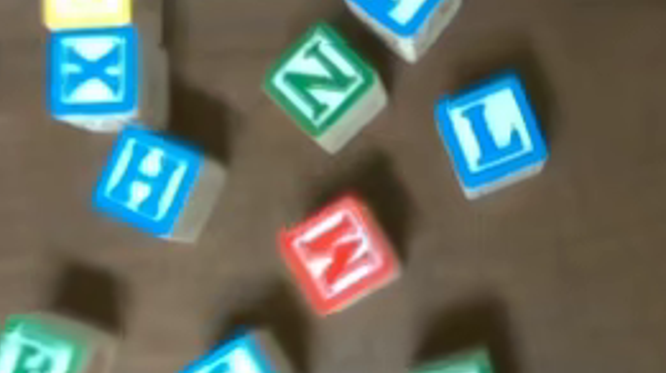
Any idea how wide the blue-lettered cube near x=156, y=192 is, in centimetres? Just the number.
3.8
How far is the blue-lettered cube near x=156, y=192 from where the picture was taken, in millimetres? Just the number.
280
